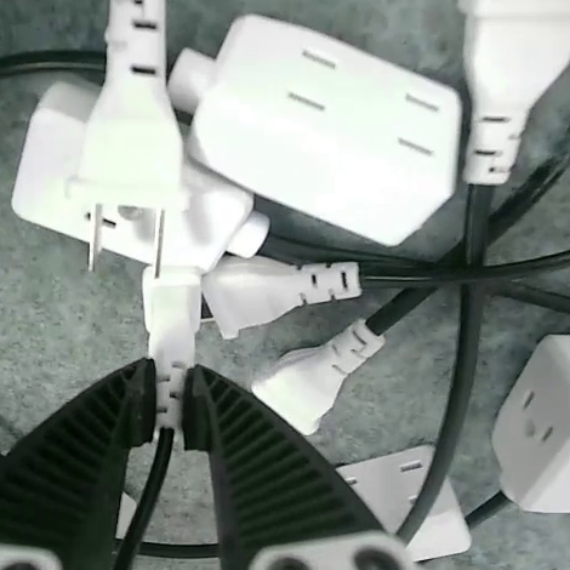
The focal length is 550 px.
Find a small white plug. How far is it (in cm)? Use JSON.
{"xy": [172, 311], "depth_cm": 12.9}
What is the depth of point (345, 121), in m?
0.102
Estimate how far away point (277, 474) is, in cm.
9.7
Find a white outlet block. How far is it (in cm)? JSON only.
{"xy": [43, 169], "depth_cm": 11.6}
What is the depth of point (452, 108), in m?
0.109
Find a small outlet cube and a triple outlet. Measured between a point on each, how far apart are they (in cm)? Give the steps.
Small outlet cube: at (543, 426), depth ≈ 14.8 cm
Triple outlet: at (334, 120), depth ≈ 10.2 cm
Difference across the image ≈ 9.5 cm
Depth difference = 14.8 − 10.2 = 4.6 cm
Straight-line distance = √(difference across the image² + depth difference²) = √(9.5² + 4.6²) = 10.6 cm
